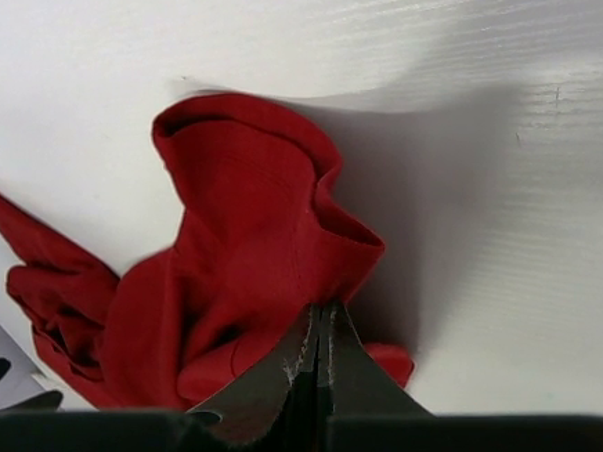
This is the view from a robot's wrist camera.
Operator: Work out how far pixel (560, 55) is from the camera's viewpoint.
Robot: around 157 mm
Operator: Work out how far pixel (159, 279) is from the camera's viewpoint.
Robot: around 378 mm
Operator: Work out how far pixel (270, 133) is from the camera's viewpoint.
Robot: around 236 mm
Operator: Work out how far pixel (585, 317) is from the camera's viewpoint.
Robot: around 209 mm
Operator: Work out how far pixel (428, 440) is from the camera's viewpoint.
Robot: around 32 mm
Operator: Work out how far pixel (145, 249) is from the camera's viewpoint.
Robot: around 391 mm
